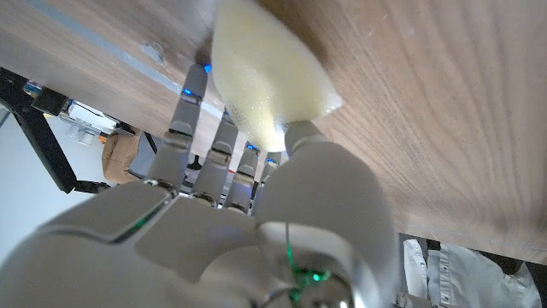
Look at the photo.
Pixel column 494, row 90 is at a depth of 2.9 in.
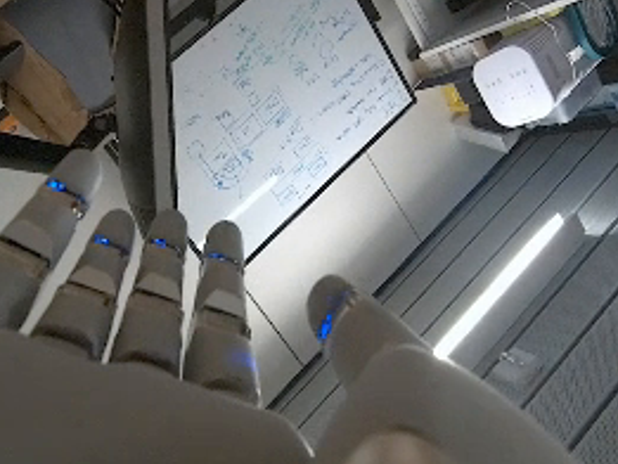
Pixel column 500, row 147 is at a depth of 110.3 in.
